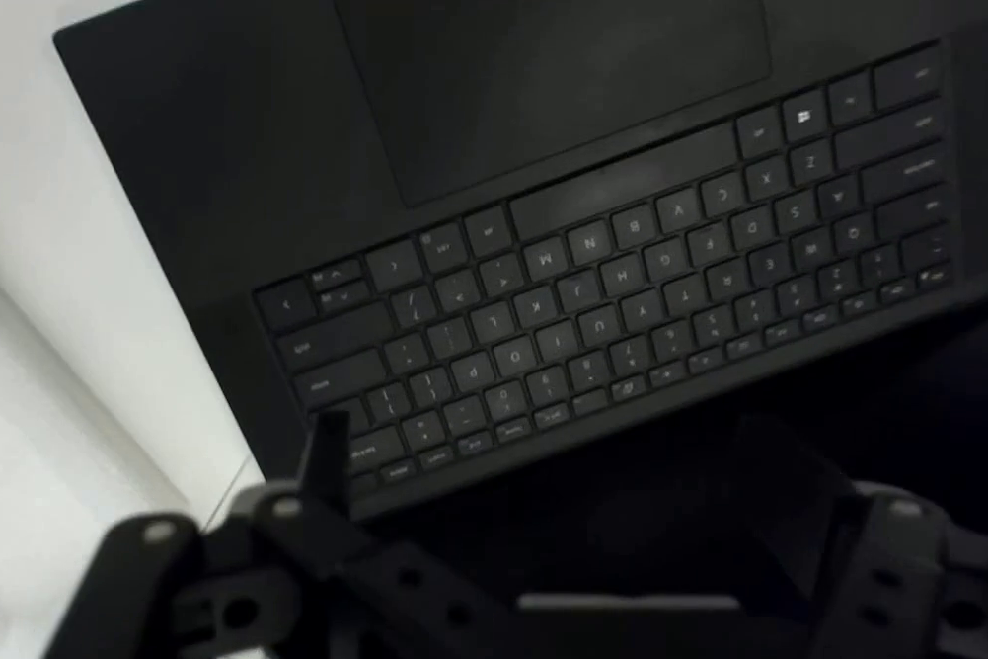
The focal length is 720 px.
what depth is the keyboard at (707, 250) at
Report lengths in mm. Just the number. 300
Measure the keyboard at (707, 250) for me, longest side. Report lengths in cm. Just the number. 28.6
